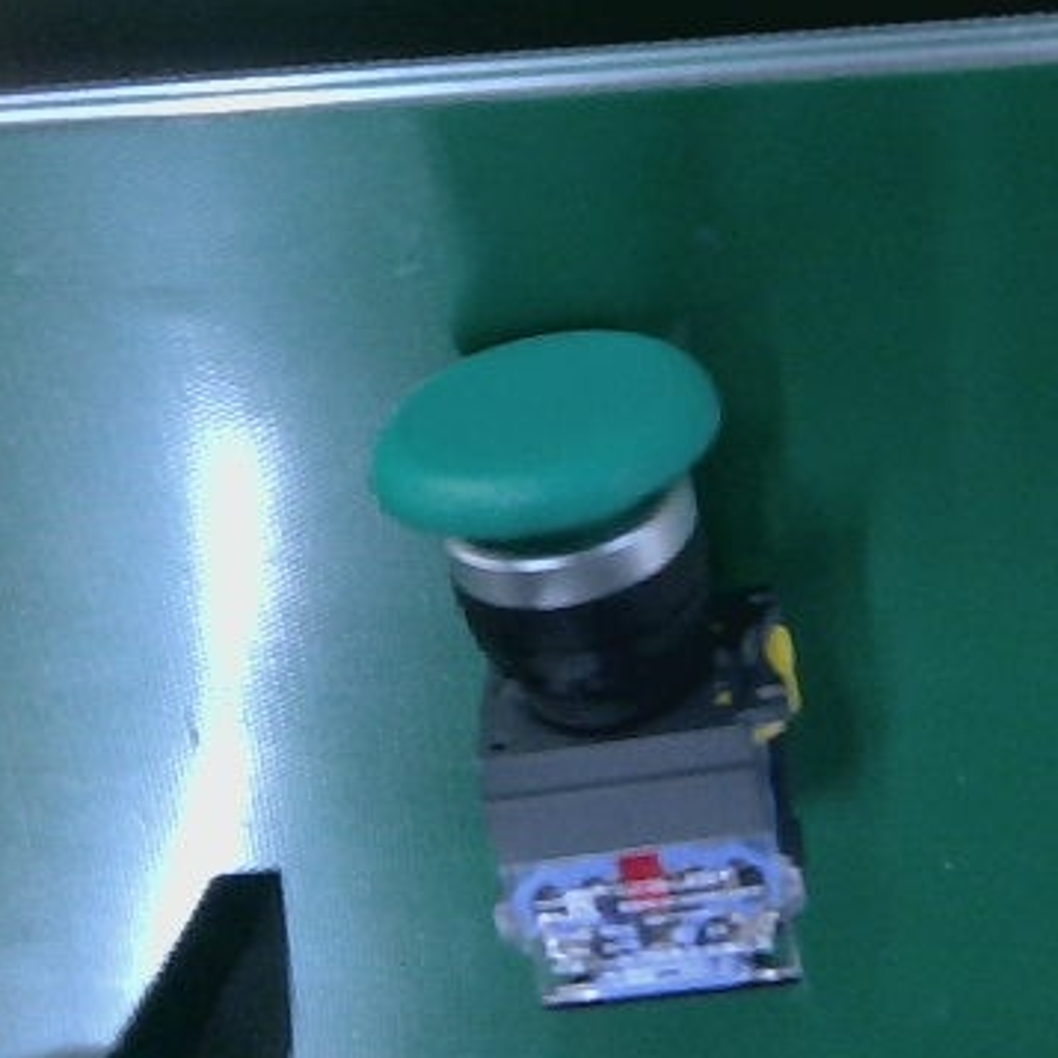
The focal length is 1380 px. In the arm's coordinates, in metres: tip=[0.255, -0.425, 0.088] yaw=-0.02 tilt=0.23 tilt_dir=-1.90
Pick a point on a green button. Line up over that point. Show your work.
Green button: pixel (546, 434)
Where the gripper would land: (698, 897)
Gap right in the image ≈ -0.017 m
Gap up in the image ≈ 0.056 m
Image right, in the arm's axes = (cos(yaw), sin(yaw)) = (cos(-0.02), sin(-0.02)) = (1.000, -0.020)
Image up, in the arm's axes = (-sin(yaw), cos(yaw)) = (0.020, 1.000)
Move = gap right × image right + gap up × image up = -0.017 × (1.000, -0.020) + 0.056 × (0.020, 1.000) = (-0.016, 0.056) m
Goal = tip + move = (0.255, -0.425) + (-0.016, 0.056) = (0.239, -0.369) m
Length of the move = √((-0.016)² + 0.056²) = 0.058 m
Lined up before the move (within 0.02 m)? 0.058 ≥ 0.02, so no
